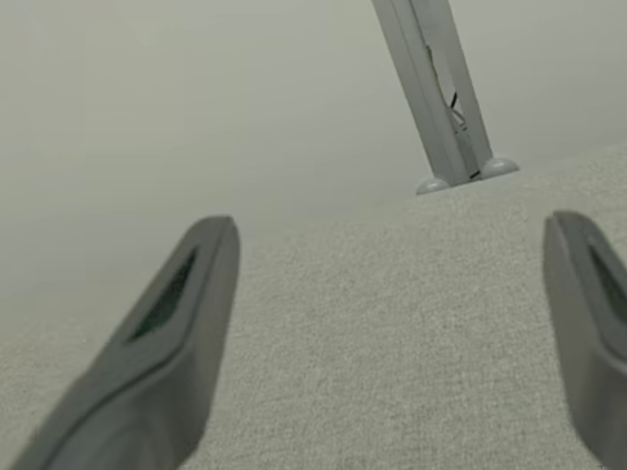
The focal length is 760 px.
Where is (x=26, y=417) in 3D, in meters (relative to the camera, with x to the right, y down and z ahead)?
(-0.147, 0.091, 0.424)

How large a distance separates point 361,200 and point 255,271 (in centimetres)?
34.2

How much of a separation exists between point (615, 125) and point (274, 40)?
34.2 cm

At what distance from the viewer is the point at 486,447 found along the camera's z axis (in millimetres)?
283

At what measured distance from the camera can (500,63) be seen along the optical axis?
70.6 centimetres

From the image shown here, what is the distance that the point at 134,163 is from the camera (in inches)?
32.24

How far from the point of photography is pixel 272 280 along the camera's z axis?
0.452 m

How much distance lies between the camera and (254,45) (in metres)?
0.727

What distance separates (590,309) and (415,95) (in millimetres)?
664

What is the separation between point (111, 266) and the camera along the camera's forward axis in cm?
88.9

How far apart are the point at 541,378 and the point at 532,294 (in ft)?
0.184

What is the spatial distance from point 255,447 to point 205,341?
0.820 ft

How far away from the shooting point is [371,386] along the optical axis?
0.336 metres

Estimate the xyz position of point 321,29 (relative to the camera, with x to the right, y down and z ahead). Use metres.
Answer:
(0.006, -0.195, 0.709)

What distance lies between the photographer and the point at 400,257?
0.422 m

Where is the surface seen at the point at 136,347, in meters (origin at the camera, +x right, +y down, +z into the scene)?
(-0.019, 0.012, 0.087)

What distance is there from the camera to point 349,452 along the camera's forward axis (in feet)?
1.010
